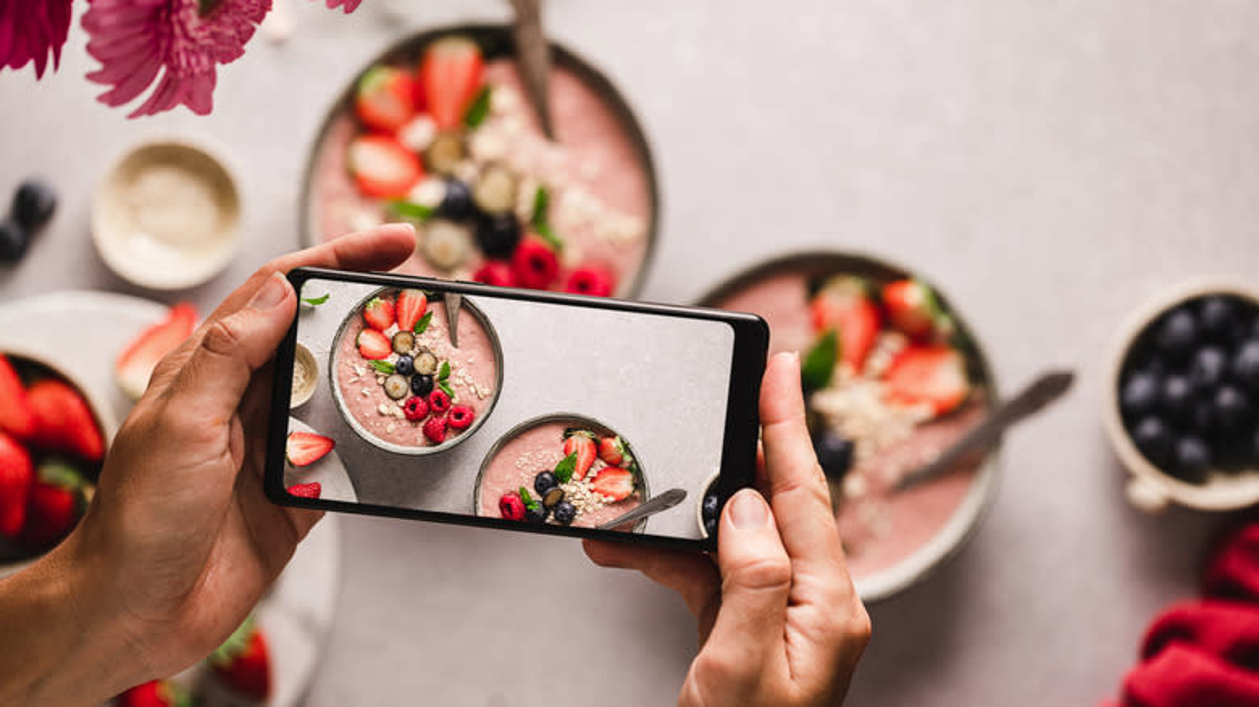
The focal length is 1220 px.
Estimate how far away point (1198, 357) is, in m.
0.551
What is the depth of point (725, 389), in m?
0.405
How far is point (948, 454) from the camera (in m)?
0.534
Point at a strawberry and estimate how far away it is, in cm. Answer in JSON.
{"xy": [848, 318], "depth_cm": 54.6}
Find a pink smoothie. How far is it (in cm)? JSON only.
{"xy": [562, 167], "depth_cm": 55.2}
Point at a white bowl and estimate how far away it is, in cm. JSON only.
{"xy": [167, 215], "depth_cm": 55.6}
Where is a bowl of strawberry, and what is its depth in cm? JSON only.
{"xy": [489, 168], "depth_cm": 54.2}
